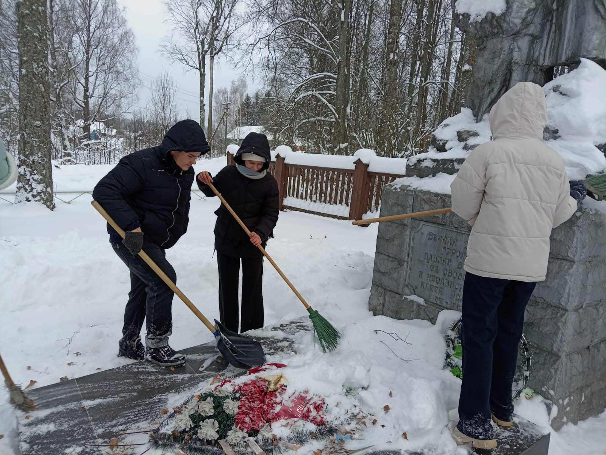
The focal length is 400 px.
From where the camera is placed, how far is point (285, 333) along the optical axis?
334 cm

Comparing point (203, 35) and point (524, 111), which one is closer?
point (524, 111)

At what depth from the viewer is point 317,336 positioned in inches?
124

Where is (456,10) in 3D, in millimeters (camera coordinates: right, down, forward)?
(1327, -1874, 3414)

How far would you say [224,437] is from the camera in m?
2.06

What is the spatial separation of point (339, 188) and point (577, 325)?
7.12m

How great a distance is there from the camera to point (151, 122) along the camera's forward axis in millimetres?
29203

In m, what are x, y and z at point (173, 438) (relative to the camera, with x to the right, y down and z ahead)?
(-0.67, 1.09, 2.05)

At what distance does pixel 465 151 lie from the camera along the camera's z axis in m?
3.18

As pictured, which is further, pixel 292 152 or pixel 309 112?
pixel 309 112

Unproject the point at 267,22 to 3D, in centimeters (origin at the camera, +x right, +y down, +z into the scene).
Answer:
(-115, -671, 1295)

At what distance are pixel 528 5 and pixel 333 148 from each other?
956 cm

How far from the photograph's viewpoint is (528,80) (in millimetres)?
3227

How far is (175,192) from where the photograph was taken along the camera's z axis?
2818 mm

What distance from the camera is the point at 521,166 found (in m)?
1.87

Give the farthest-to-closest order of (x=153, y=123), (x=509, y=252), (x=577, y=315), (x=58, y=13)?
(x=153, y=123) → (x=58, y=13) → (x=577, y=315) → (x=509, y=252)

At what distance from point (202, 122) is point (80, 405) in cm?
2107

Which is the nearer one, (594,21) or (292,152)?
(594,21)

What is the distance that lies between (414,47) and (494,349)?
1361cm

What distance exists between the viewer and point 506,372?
7.11ft

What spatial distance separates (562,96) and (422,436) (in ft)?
8.15

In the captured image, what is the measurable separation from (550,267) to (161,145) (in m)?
2.70

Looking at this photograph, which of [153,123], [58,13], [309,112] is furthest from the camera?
[153,123]
